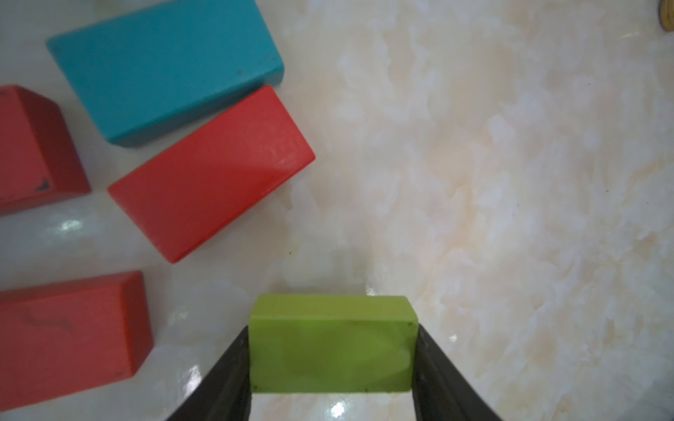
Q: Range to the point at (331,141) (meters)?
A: I'd say 0.105 m.
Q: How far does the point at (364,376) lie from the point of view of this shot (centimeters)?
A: 8.3 cm from the camera.
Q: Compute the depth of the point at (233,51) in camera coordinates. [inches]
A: I'd say 3.1 in.
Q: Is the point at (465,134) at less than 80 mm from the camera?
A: No.
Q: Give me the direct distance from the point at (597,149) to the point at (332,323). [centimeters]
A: Roughly 21.0 cm.
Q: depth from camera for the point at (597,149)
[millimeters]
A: Close to 161 mm.
